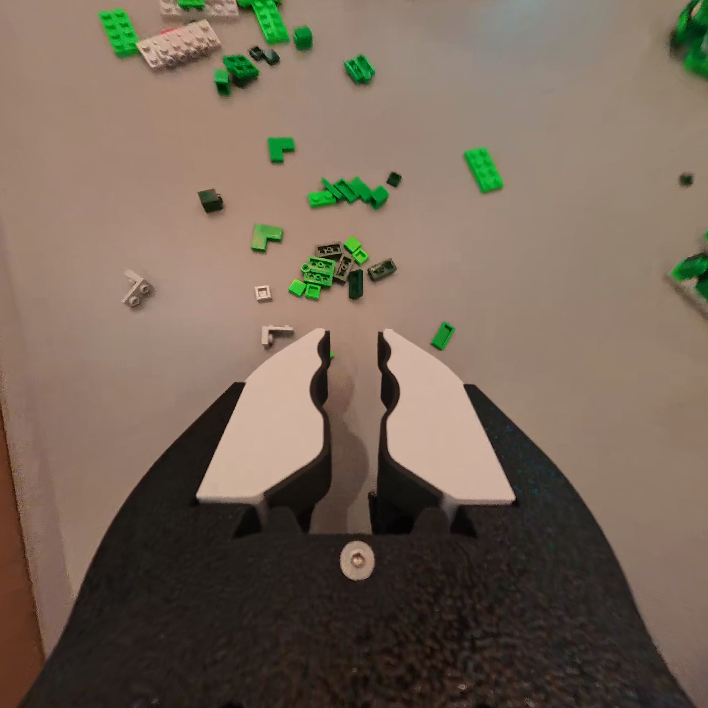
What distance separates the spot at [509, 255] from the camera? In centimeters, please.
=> About 19.6 centimeters.
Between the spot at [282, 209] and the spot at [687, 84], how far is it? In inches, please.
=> About 14.5 inches.
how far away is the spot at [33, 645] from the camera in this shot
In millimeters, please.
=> About 122 millimeters.
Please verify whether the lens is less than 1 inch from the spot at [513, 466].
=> Nope.
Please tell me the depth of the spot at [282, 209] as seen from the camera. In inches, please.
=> About 7.1 inches.
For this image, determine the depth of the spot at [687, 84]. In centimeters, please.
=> About 25.5 centimeters.
